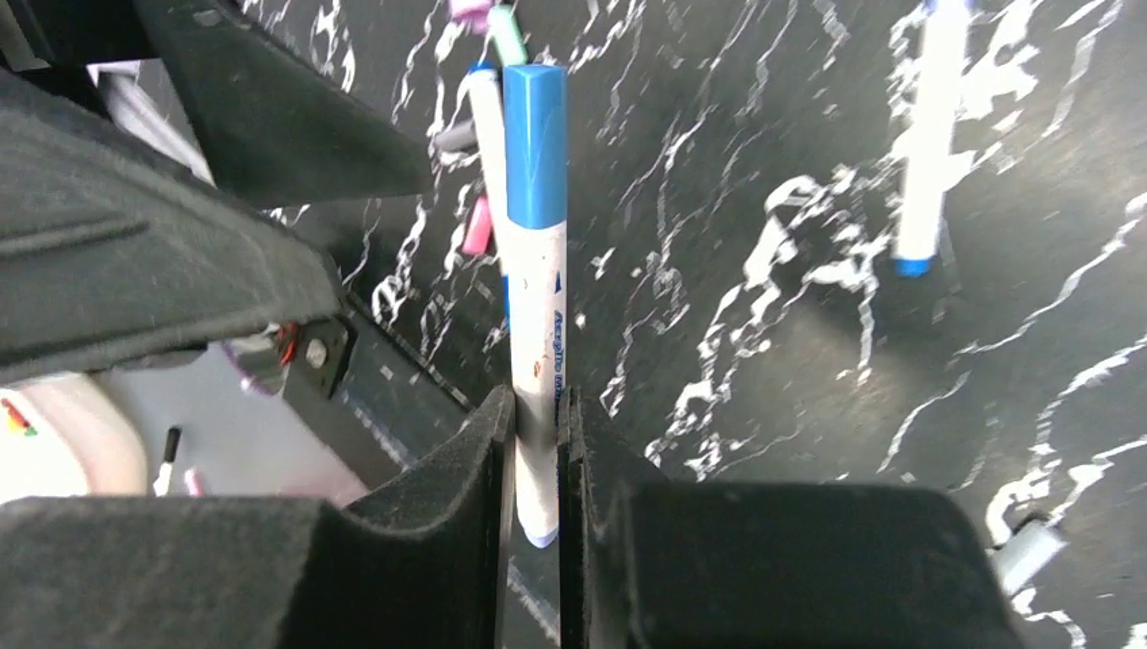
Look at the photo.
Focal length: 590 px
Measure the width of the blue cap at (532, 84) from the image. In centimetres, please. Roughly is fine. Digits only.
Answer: 1
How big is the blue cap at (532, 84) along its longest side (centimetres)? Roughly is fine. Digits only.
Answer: 3
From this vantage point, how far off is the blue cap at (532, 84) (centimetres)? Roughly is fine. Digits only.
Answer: 11
